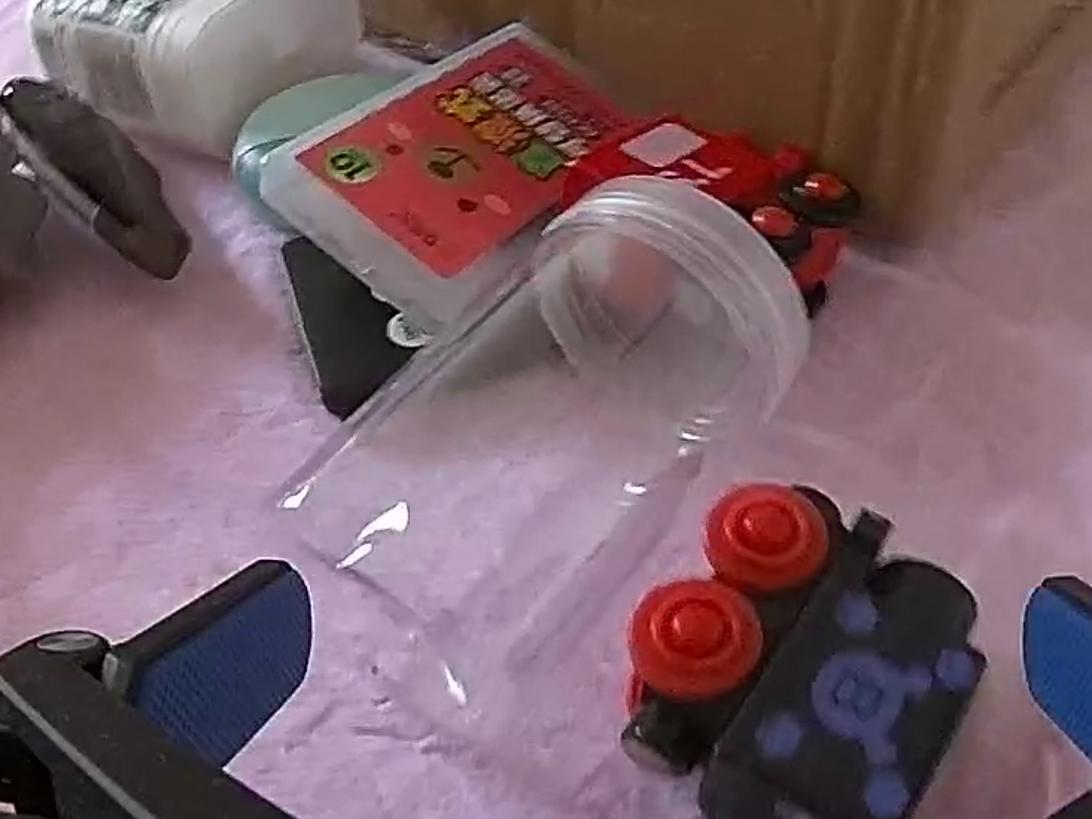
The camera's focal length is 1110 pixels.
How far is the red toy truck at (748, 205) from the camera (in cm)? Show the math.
Physical span ≈ 5.3 cm
Opposite edges: (603, 142), (843, 247)
Span in the image = √((843 - 603)² + (247 - 142)²) = 262 px
Distance = focal length · physical span / span in the image = 1110 · 5.3 / 262 = 22.5 cm
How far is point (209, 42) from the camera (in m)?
0.249
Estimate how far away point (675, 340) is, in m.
0.220
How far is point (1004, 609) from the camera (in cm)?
18.7
